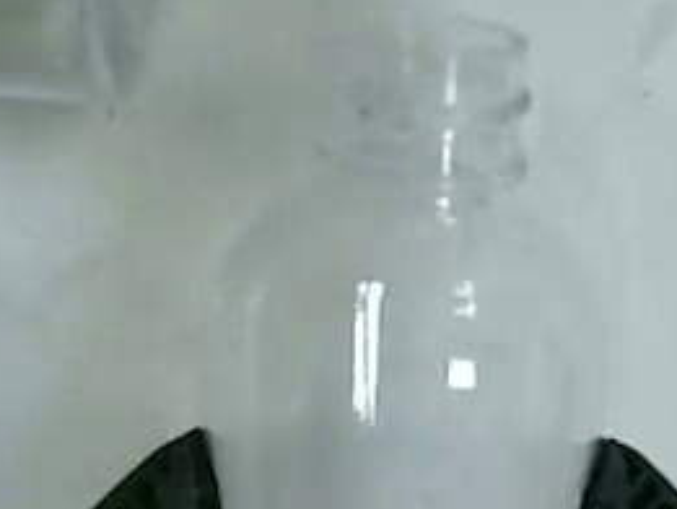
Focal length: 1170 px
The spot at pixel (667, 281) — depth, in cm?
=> Roughly 16.4 centimeters
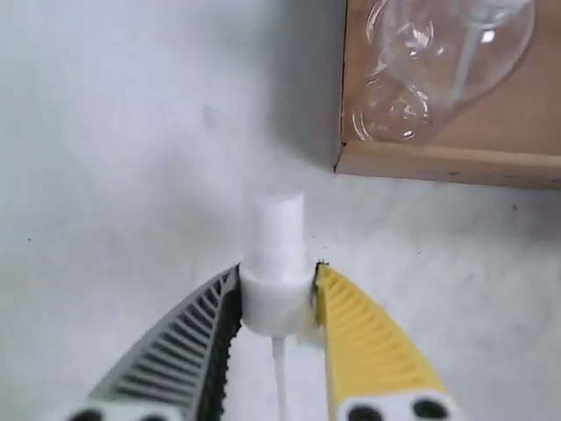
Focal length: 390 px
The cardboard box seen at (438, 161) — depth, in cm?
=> Roughly 14.9 centimeters
